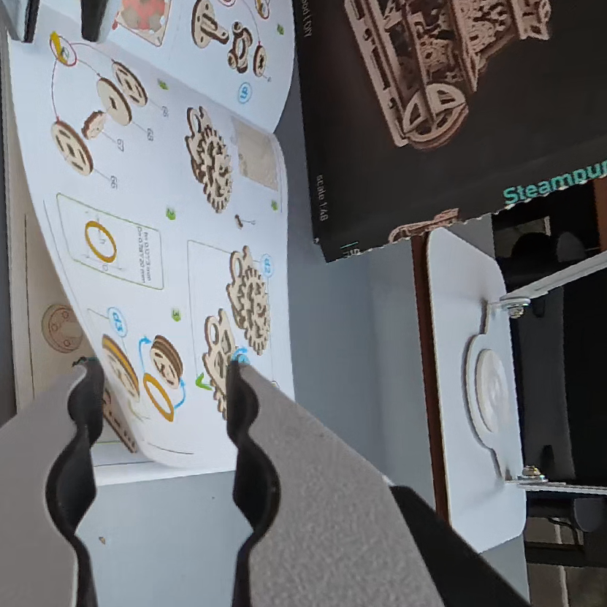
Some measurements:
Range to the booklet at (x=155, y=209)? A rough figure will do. around 211 mm
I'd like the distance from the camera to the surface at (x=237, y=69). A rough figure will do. around 268 mm
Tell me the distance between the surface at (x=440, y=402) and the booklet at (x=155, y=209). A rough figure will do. around 257 mm
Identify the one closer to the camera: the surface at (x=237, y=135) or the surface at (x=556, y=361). the surface at (x=237, y=135)
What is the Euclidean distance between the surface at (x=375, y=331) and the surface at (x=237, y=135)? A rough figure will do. around 141 mm
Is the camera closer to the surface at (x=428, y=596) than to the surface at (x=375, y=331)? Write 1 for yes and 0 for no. 1
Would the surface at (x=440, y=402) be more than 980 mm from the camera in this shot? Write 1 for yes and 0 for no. 0
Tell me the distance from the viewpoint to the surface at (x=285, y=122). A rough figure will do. around 310 mm
